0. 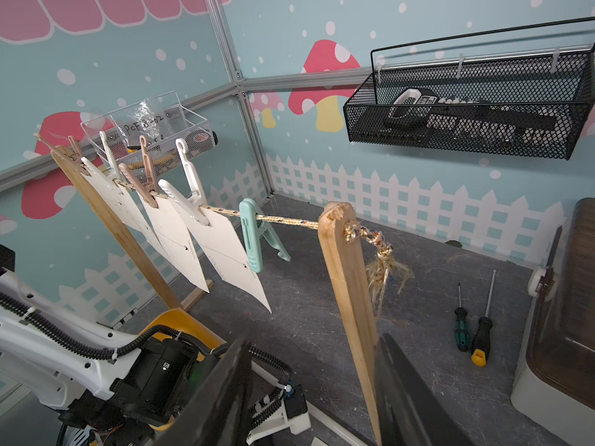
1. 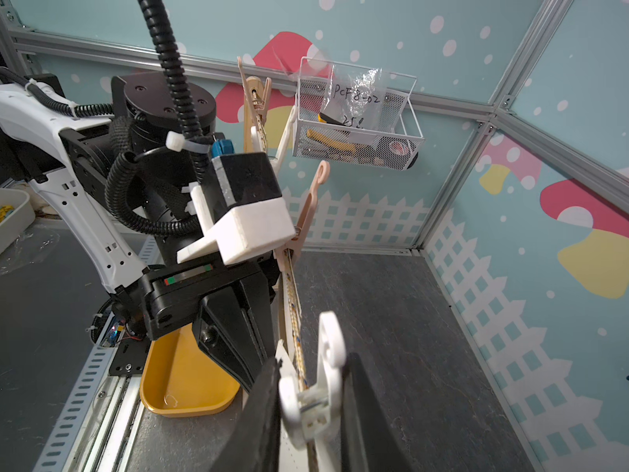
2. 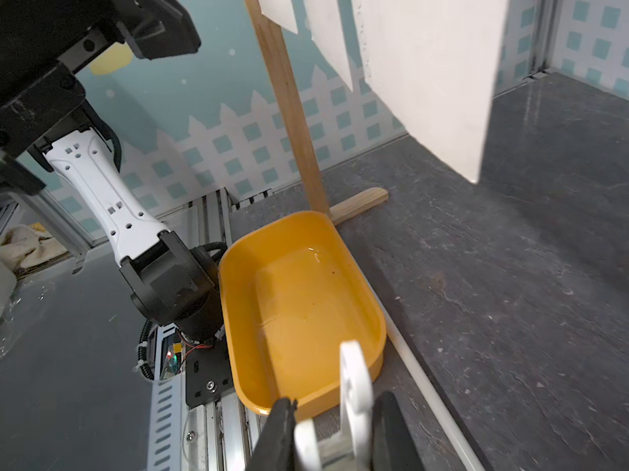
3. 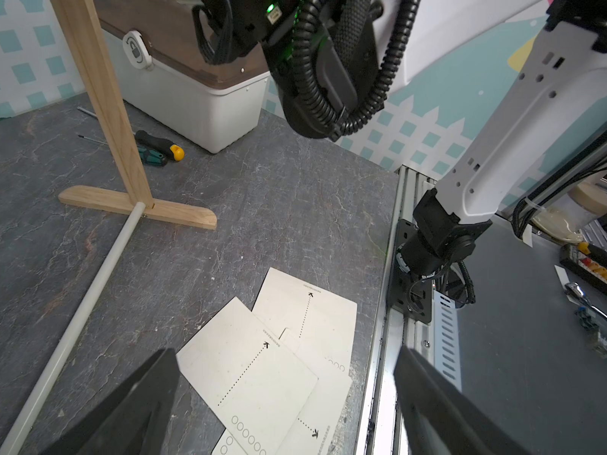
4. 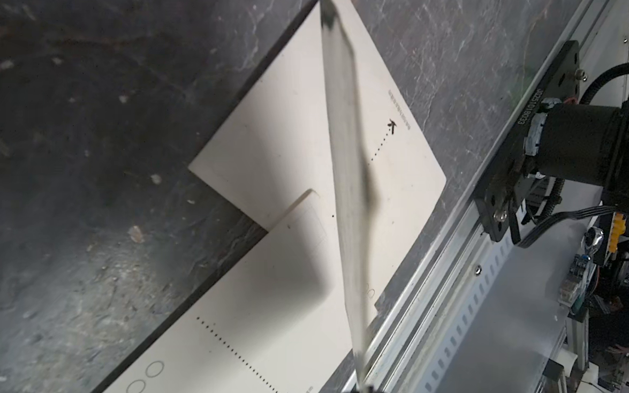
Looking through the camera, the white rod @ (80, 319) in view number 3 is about 25.4 centimetres away.
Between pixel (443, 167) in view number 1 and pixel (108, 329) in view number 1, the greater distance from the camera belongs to pixel (443, 167) in view number 1.
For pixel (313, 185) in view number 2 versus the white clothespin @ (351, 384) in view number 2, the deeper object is pixel (313, 185) in view number 2.
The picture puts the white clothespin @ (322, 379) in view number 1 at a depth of 8.6 centimetres.
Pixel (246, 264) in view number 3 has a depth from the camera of 37.7 centimetres.
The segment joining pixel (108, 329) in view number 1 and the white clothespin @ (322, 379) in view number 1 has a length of 63.1 centimetres.
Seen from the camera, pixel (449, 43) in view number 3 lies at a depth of 16.5 centimetres.
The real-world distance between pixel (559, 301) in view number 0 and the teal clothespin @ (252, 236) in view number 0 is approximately 42.2 centimetres.
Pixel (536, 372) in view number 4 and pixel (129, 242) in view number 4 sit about 64.1 centimetres from each other.
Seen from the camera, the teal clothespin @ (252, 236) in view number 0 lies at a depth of 20.0 centimetres.
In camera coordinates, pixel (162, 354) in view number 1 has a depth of 49.3 centimetres.
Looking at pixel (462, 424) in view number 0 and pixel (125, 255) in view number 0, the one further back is pixel (125, 255) in view number 0.
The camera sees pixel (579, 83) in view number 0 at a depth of 36.6 centimetres.
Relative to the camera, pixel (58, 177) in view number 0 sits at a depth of 62.1 centimetres.
